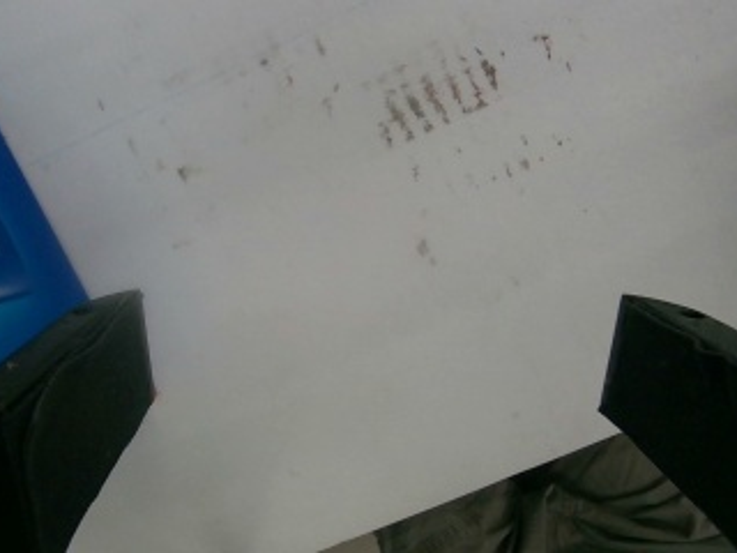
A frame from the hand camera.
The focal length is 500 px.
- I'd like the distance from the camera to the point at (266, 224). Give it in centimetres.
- It's about 28.6 cm away.
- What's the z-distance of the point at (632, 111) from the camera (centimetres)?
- About 29.5 cm.
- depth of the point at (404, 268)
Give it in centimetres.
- The point at (404, 268) sits about 29.9 cm away.
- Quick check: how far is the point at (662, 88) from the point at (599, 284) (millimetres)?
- Just about 115 mm.
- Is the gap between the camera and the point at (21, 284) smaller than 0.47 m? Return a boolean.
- True
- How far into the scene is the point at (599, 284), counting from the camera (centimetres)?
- It's 31.4 cm away.
